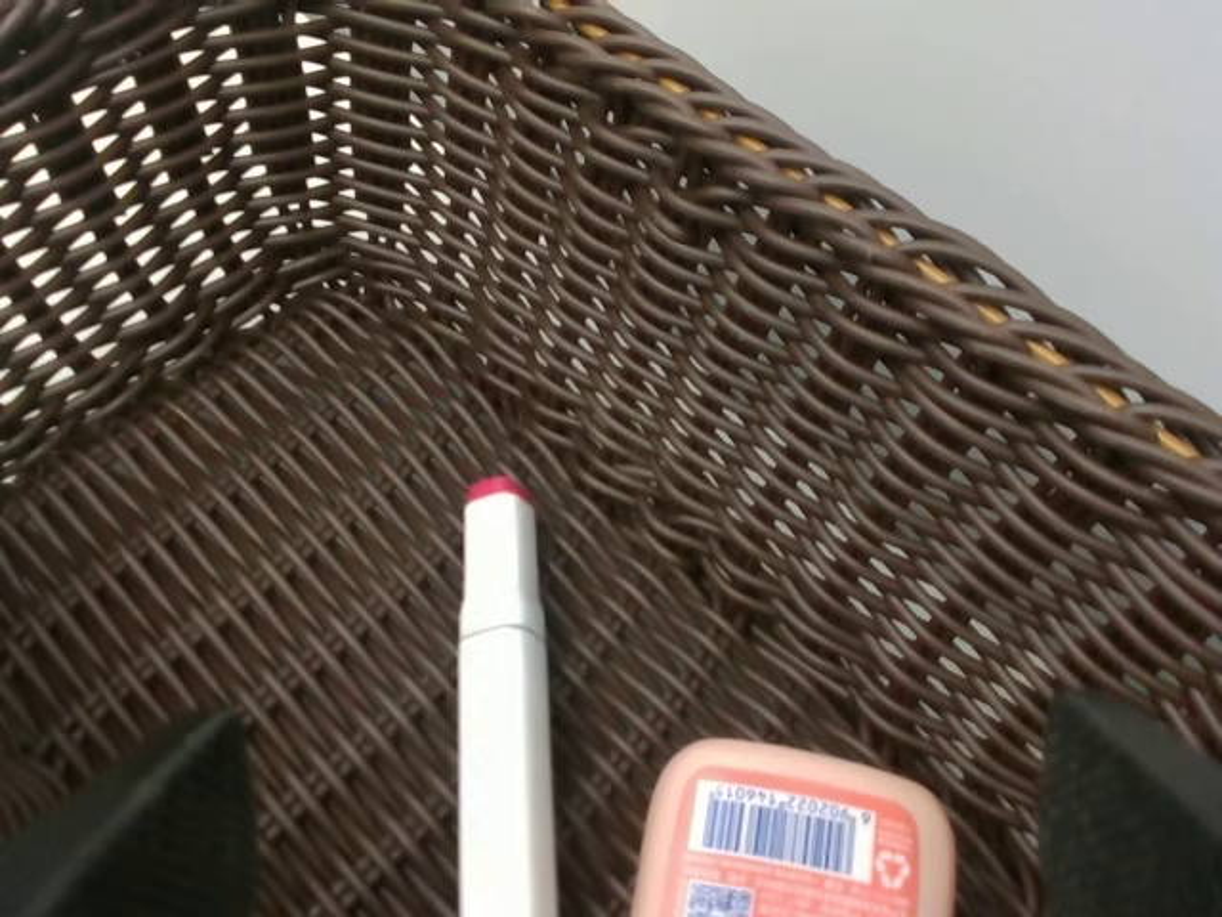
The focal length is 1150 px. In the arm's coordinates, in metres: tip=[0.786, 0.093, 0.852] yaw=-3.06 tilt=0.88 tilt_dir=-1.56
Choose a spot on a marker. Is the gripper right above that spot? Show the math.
Marker: at (506, 709)
Going straight down, the gripper lands at: (579, 911)
Gap right in the picture ~ -0.015 m
Gap up in the picture ~ 0.034 m
Picture right, in the arm's axes = (cos(yaw), sin(yaw)) = (cos(-3.06), sin(-3.06)) = (-0.997, -0.082)
Picture up, in the arm's axes = (-sin(yaw), cos(yaw)) = (0.082, -0.997)
Move = gap right * picture right + gap up * picture up = -0.015 * (-0.997, -0.082) + 0.034 * (0.082, -0.997) = (0.018, -0.033) m
Goal = tip + move = (0.786, 0.093) + (0.018, -0.033) = (0.804, 0.060) m
Length of the move = sqrt(0.018**2 + (-0.033)**2) = 0.038 m
Lined up (within 0.02 m)? 0.038 >= 0.02, so no
